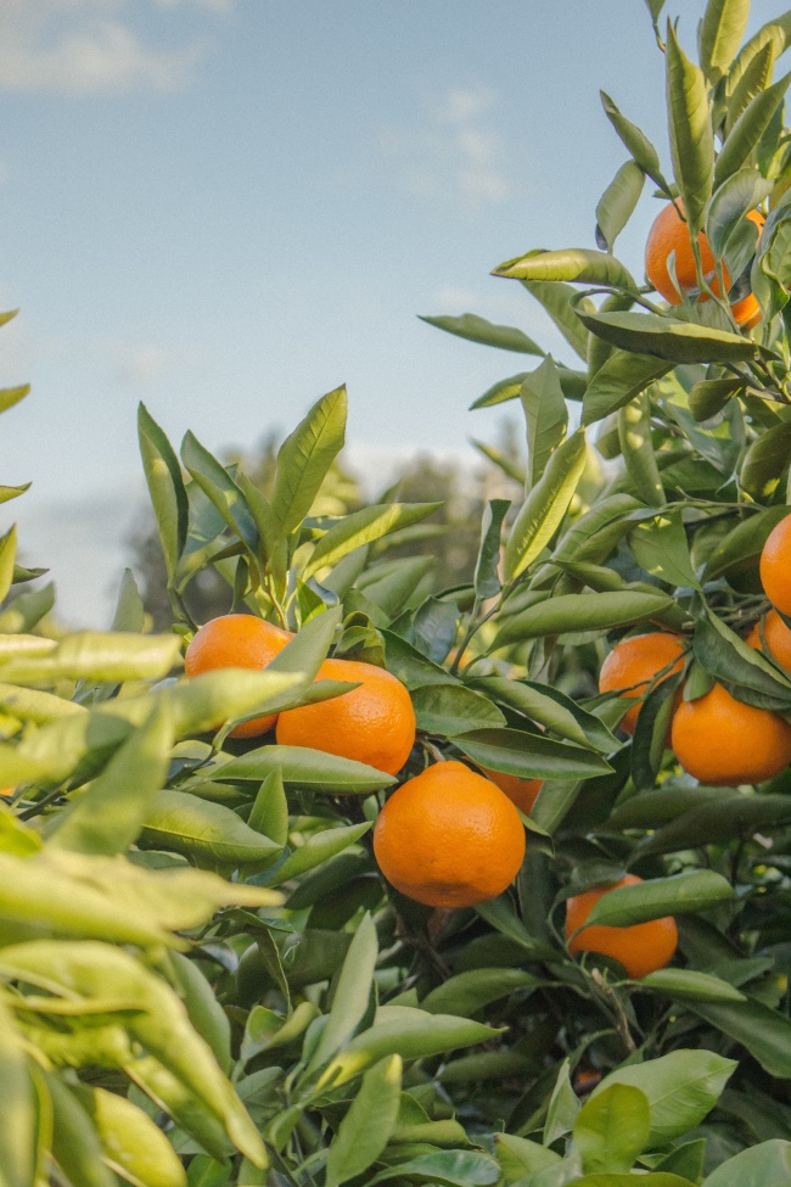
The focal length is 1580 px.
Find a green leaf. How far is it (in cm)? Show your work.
Location: (690, 132)
Edges: (668, 22), (695, 236)
Apparent size = √((695 − 668)² + (236 − 22)²) = 216 px
Real size ≈ 9.6 cm
Depth = focal length × real size / apparent size = 1580 × 9.6 / 216 = 70.2 cm
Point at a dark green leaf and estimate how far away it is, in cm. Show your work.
Location: (487, 332)
Edges: (421, 317), (543, 351)
Apparent size = √((543 − 421)² + (351 − 317)²) = 127 px
Real size ≈ 7.2 cm
Depth = focal length × real size / apparent size = 1580 × 7.2 / 127 = 89.6 cm
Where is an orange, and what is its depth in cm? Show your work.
Location: (449, 838)
Edges: (376, 823), (523, 852)
Apparent size = √((523 − 376)² + (852 − 823)²) = 150 px
Real size ≈ 6.9 cm
Depth = focal length × real size / apparent size = 1580 × 6.9 / 150 = 72.7 cm
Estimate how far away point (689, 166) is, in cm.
71.4
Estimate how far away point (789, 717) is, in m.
0.774
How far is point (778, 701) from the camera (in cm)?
76.1
